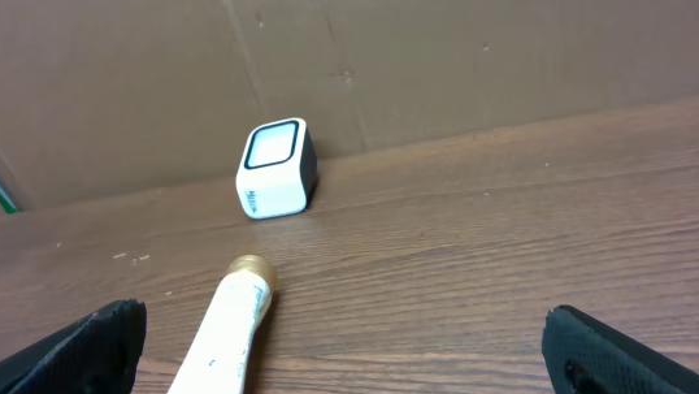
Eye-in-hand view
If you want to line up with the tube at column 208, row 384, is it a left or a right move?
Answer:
left
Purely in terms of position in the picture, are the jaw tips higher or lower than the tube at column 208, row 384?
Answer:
higher
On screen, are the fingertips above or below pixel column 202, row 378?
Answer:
above
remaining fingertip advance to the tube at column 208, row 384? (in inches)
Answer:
5.0
